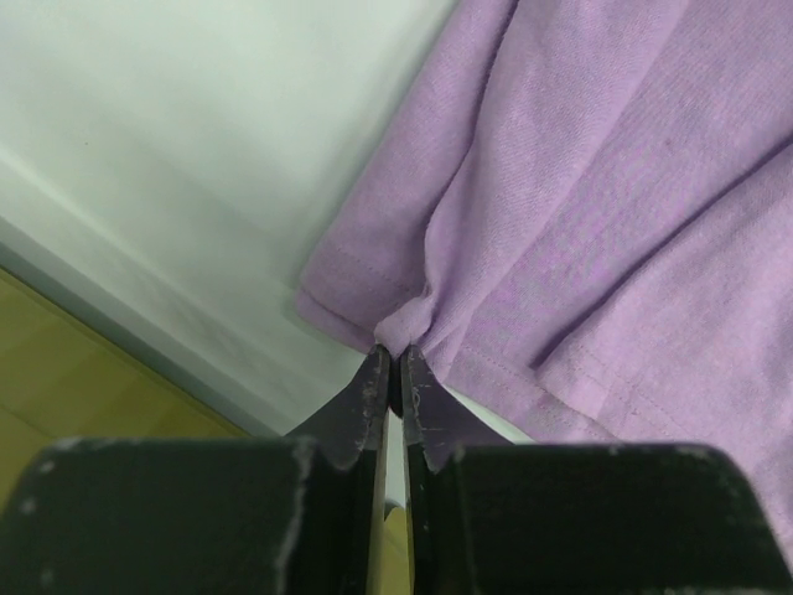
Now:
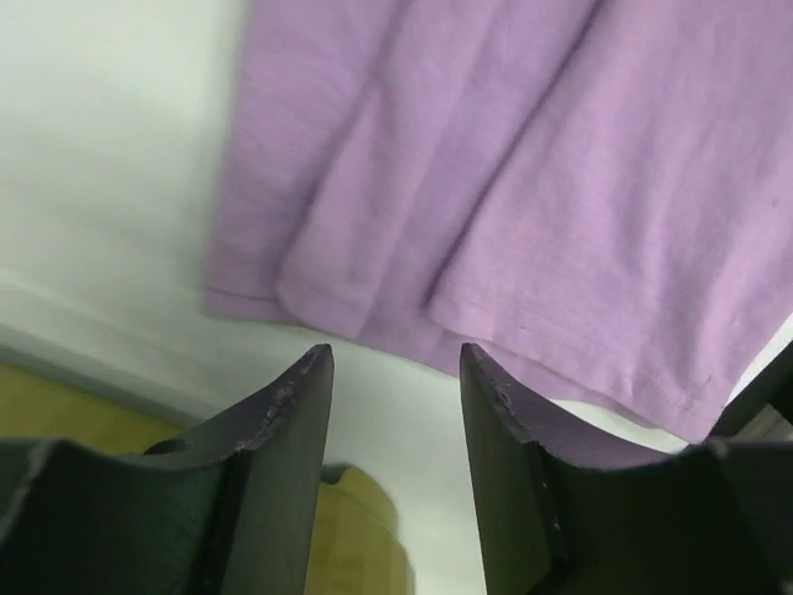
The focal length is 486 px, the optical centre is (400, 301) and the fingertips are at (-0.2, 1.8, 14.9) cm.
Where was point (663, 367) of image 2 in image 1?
[775, 493]
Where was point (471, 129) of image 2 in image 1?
[648, 191]
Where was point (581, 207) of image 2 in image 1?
[744, 304]
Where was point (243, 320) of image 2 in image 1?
[322, 332]
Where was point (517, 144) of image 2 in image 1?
[693, 220]
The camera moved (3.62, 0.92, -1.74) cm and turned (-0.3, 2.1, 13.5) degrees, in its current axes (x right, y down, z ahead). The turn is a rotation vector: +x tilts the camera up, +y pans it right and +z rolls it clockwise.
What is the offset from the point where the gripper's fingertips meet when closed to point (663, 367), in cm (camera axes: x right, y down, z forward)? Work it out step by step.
Same point in image 1: (775, 493)
Lens distortion: small
Corrected for the turn = (775, 493) rotated by (0.3, -2.1, -13.5) degrees = (780, 397)
Parallax in x = 780 - 663 = 117 px
Pixels from centre = 780 - 400 = 380 px
Depth = (focal length × move right - pixels from centre × move ahead) / parallax = (486 × 3.62 - 380 × (-1.74)) / 117 = (1759.32 - (-661.2)) / 117 = 2420.52 / 117 = 20.7 cm
Right of the camera = (x - centre x) × depth / focal length = (663 - 400) × 20.7 / 486 = 11.2 cm
Down from the camera = (y - centre y) × depth / focal length = (367 - 301) × 20.7 / 486 = 2.8 cm
From the fingertips = (right, down, depth) - fingertips = (11.2, 2.8, 20.7) - (-0.2, 1.8, 14.9) = (11.4, 1.0, 5.8) cm
Is that point where the fingertips would close? no
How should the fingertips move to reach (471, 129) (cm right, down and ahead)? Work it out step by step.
Same point in image 1: (648, 191)
Lens distortion: small
Corrected for the turn = (648, 191) rotated by (0.3, -2.1, -13.5) degrees = (594, 138)
Parallax in x = 594 - 471 = 123 px
Pixels from centre = 594 - 400 = 194 px
Depth = (focal length × move right - pixels from centre × move ahead) / parallax = (486 × 3.62 - 194 × (-1.74)) / 123 = (1759.32 - (-337.56)) / 123 = 2096.88 / 123 = 17.0 cm
Right of the camera = (x - centre x) × depth / focal length = (471 - 400) × 17.0 / 486 = 2.5 cm
Down from the camera = (y - centre y) × depth / focal length = (129 - 301) × 17.0 / 486 = -6.0 cm
From the fingertips = (right, down, depth) - fingertips = (2.5, -6.0, 17.0) - (-0.2, 1.8, 14.9) = (2.7, -7.8, 2.1) cm
Is that point where the fingertips would close? no
